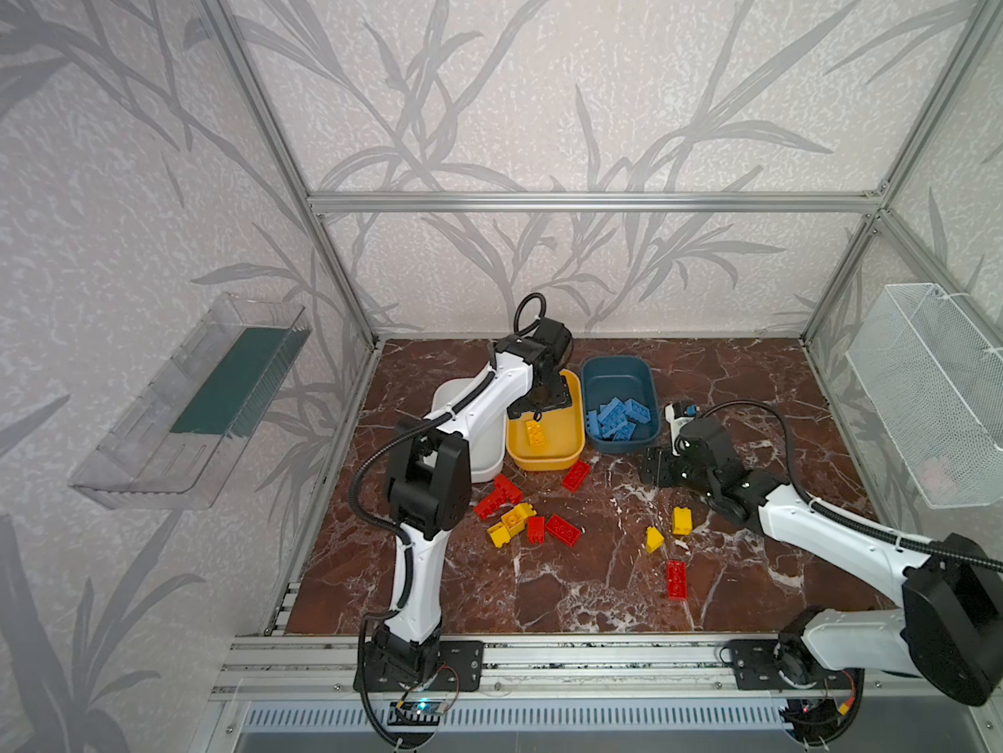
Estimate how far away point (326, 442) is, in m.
1.062
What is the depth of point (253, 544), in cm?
82.9
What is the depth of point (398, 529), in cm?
57.9
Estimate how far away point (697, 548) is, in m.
0.878
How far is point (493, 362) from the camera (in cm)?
65.1
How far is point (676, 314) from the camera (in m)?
1.226
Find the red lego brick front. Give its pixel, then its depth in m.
(674, 568), 0.836 m
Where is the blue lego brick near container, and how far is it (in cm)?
(632, 408), 101.6 cm
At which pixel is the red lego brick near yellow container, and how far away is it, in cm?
(580, 470), 96.1 cm
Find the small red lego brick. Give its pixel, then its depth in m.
(536, 528), 0.876 m
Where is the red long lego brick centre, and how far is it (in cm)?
(557, 526), 88.9 cm
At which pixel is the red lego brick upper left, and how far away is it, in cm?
(505, 492), 91.9 cm
